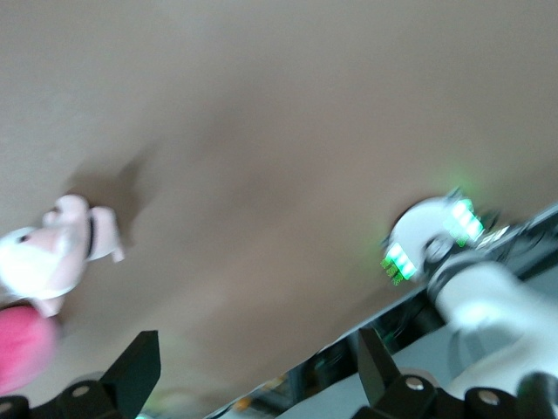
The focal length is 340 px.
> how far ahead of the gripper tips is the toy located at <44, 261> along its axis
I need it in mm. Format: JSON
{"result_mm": 298}
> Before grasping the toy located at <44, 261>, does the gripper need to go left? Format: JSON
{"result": true}
